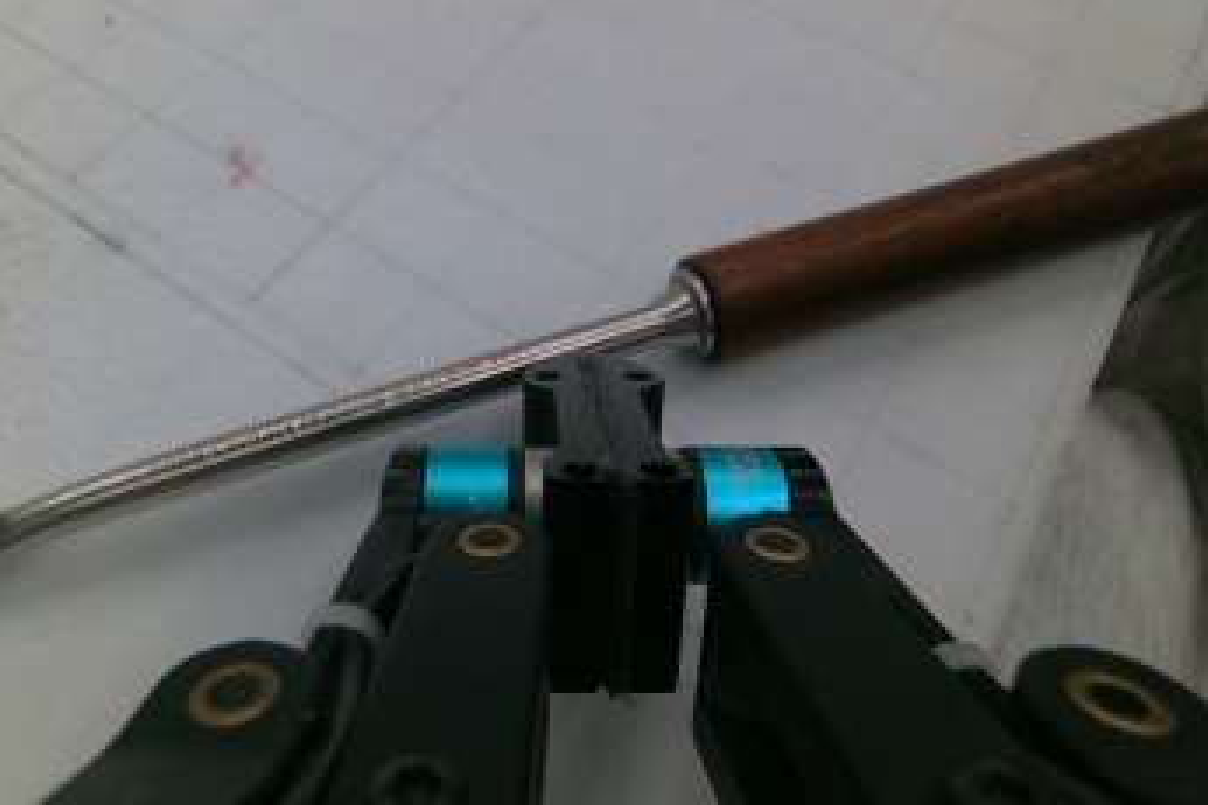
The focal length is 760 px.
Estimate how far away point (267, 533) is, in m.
0.108
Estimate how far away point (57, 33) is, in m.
0.160
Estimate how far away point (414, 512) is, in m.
0.082
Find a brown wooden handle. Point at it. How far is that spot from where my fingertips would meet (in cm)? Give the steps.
Where the fingertips would meet: pixel (580, 428), depth: about 11.2 cm
Brown wooden handle: pixel (793, 278), depth: about 12.1 cm
Ahead = object depth - fingertip depth = 12.1 - 11.2 = 0.9 cm
Right of the fingertips: about 3.5 cm
Down from the fingertips: about -2.3 cm
Distance = sqrt(ahead^2 + right^2 + down^2) = sqrt(0.9^2 + 3.5^2 + (-2.3)^2) = 4.3 cm
